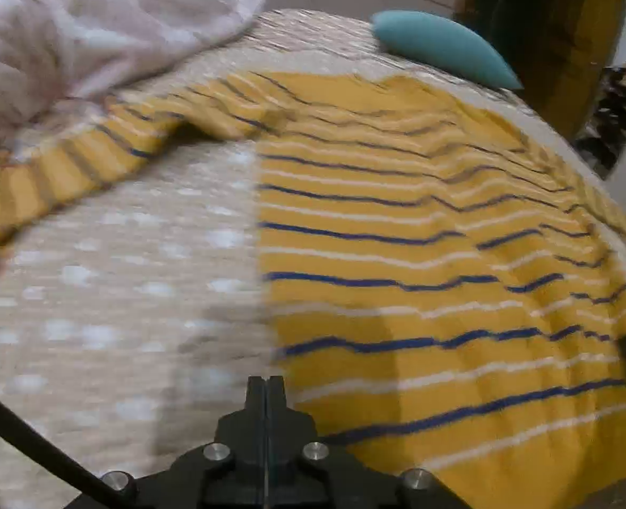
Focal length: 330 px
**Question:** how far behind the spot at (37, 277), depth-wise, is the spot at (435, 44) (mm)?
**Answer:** 528 millimeters

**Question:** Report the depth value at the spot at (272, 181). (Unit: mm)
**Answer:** 238 millimeters

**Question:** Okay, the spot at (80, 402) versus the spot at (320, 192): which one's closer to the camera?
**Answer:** the spot at (80, 402)

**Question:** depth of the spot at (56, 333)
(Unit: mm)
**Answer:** 129 millimeters

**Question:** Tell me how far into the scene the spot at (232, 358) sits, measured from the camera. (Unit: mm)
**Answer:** 142 millimeters

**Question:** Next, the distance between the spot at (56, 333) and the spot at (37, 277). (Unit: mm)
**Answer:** 53 millimeters

